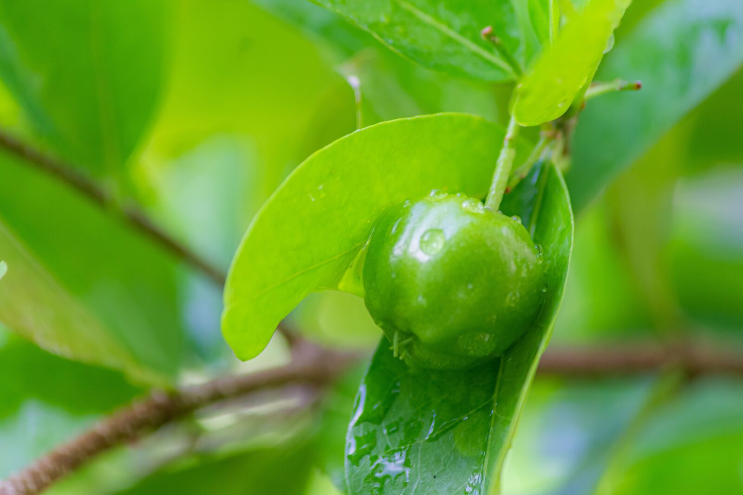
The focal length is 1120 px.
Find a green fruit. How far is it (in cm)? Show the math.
Location: (451, 280)
Endpoints: (366, 252), (538, 309)
Apparent span = √((538 - 366)² + (309 - 252)²) = 181 px
Real span ≈ 1.7 cm
Distance from the camera = focal length × real span / apparent span = 1120 × 1.7 / 181 = 10.5 cm
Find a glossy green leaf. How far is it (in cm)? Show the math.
Location: (345, 211)
Endpoints: (222, 316), (472, 116)
Apparent span = √((472 - 222)² + (316 - 116)²) = 320 px
Real span ≈ 3.0 cm
Distance from the camera = focal length × real span / apparent span = 1120 × 3.0 / 320 = 10.5 cm
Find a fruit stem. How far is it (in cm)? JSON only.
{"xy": [503, 166], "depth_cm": 11.3}
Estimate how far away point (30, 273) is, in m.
0.130
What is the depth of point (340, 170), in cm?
10.5
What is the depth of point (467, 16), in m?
0.120
